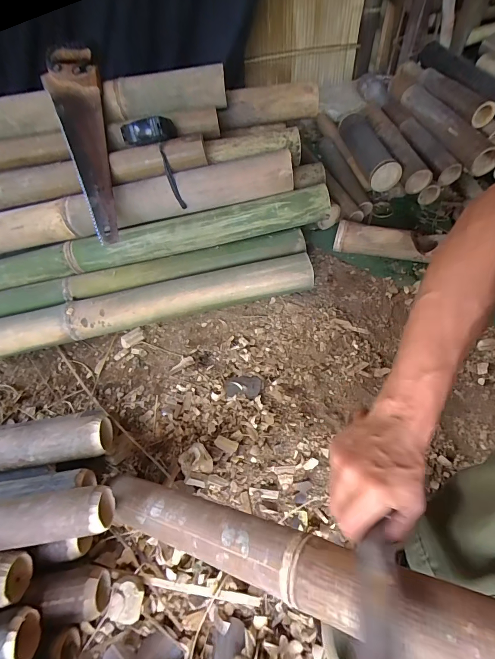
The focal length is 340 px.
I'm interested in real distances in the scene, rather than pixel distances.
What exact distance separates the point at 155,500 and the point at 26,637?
0.20m

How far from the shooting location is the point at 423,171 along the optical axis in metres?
0.79

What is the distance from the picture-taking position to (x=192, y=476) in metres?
0.52

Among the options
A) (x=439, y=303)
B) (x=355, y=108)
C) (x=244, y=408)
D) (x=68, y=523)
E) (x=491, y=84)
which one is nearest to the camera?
(x=439, y=303)

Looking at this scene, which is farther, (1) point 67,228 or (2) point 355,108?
(2) point 355,108

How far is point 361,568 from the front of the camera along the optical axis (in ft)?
0.89

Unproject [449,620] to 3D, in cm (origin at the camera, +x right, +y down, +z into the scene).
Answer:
(13.8, 19.9, 22.9)

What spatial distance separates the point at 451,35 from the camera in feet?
4.09

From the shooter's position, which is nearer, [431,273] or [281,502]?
[431,273]

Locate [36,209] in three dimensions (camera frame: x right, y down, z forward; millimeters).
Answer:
(-417, -236, 662)

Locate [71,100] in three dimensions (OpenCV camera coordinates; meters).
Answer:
(-0.347, -0.452, 0.661)

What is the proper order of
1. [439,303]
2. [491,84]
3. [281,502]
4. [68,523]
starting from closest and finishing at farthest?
[439,303], [68,523], [281,502], [491,84]

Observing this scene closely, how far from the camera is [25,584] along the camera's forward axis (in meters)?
0.42

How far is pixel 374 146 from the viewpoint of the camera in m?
0.80

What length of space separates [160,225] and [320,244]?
0.38m

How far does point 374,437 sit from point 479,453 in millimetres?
344

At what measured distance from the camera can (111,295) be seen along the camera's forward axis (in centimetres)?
67.1

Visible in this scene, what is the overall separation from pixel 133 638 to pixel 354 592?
1.099ft

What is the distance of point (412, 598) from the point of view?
0.796 ft

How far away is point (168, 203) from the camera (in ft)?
2.17

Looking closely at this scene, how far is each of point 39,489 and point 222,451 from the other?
262mm

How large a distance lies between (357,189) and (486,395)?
57.3 cm

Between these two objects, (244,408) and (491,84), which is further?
(491,84)
